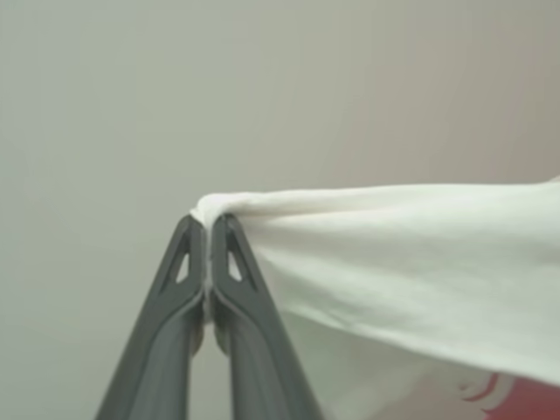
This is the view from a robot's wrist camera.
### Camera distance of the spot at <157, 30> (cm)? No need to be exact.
24 cm

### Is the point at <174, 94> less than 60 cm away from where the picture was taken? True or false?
true

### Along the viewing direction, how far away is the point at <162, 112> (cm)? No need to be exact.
25 cm

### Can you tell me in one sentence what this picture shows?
A dark grey gripper pinches the edge of a piece of white fabric with a red patch near the bottom, in front of a plain, pale, blurry background.

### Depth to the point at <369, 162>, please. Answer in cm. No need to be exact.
28 cm

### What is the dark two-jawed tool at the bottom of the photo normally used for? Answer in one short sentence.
It is normally used for gripping and holding things.

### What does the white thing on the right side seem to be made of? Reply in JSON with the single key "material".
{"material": "fabric"}

